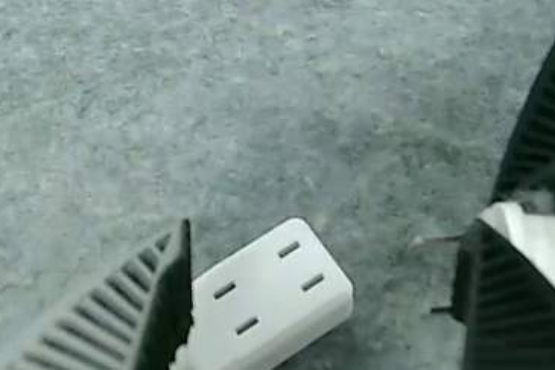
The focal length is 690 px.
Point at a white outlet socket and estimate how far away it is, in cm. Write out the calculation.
Position in the image: (265, 305)
Endpoints: (216, 266), (281, 363)
Apparent size = √((281 − 216)² + (363 − 266)²) = 117 px
True size ≈ 2.9 cm
Depth = focal length × true size / apparent size = 690 × 2.9 / 117 = 17.1 cm
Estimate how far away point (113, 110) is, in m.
0.22
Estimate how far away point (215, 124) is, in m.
0.22
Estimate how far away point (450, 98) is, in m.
0.23
